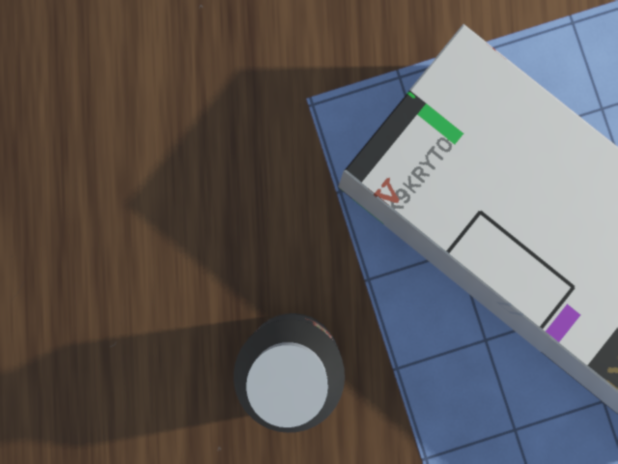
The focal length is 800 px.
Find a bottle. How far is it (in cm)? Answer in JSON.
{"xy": [289, 373], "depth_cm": 29.5}
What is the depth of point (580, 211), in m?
0.32
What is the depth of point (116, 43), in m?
0.39
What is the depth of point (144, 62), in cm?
39.4
